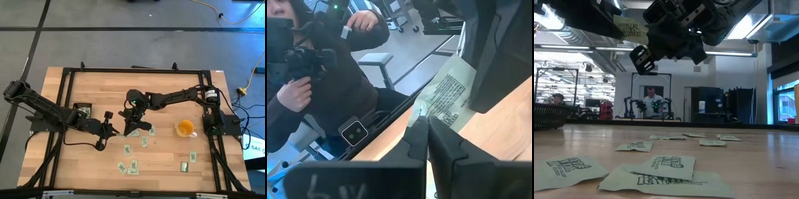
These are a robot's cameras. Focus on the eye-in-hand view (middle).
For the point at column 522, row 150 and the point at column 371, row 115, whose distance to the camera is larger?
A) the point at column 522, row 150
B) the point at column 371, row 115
B
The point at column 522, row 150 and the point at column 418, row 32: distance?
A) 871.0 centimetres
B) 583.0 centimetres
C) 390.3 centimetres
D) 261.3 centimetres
C
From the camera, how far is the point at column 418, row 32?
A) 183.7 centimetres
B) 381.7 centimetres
B
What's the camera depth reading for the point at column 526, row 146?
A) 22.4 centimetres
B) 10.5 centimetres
A
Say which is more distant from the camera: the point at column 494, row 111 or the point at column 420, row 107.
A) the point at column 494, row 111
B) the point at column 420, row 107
A
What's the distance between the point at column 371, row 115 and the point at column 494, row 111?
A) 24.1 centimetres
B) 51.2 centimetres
A
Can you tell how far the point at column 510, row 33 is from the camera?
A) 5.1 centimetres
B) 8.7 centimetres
B
